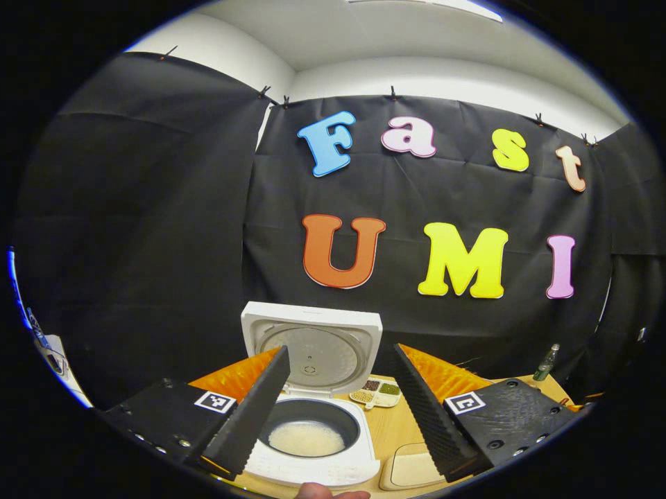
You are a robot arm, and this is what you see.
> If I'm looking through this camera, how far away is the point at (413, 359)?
approximately 0.115 m
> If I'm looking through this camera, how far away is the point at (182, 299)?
approximately 0.644 m
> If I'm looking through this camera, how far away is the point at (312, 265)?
approximately 0.826 m
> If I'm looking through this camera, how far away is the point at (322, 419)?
approximately 0.327 m
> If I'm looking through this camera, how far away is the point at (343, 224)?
approximately 0.813 m
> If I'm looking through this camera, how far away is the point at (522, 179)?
approximately 0.573 m
